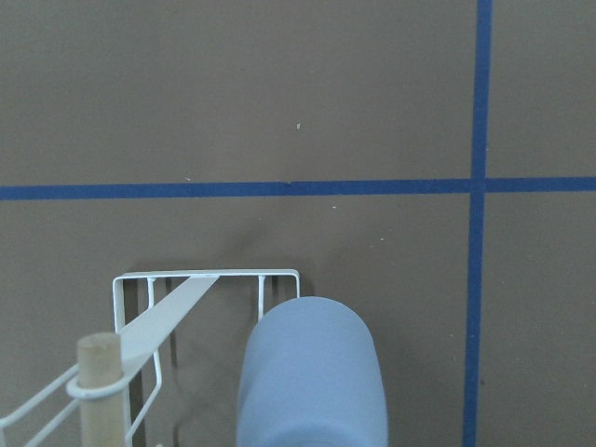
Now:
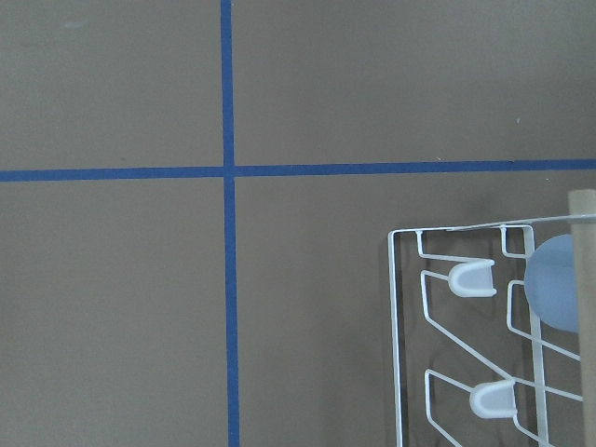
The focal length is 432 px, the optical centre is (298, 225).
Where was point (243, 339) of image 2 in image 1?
out of view
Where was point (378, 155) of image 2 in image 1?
[108, 174]
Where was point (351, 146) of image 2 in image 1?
[72, 162]
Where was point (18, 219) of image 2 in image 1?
out of view
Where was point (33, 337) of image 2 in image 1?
out of view
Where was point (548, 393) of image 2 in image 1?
out of view
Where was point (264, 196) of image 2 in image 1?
out of view
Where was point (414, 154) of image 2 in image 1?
[156, 172]
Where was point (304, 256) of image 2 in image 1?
[17, 302]
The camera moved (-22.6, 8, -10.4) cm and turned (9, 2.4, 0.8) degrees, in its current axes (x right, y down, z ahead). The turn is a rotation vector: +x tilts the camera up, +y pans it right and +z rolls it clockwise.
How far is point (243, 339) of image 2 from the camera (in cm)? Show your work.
In image 1: out of view, so can't triangulate
Depth by eye ≈ 39.6 cm
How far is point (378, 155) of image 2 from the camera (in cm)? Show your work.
In image 1: (108, 174)
Lens distortion: small
Without the rotation = (108, 174) rotated by (-9, -2.4, -0.8) degrees = (87, 245)
Parallax in x = 87 - 378 = -291 px
Pixels from centre = 87 - 298 = -211 px
Depth = (focal length × move right - pixels from centre × move ahead) / parallax = (432 × (-22.6) - (-211) × (-10.4)) / (-291) = (-9763.2 - 2194.4) / (-291) = -11957.6 / (-291) = 41.1 cm
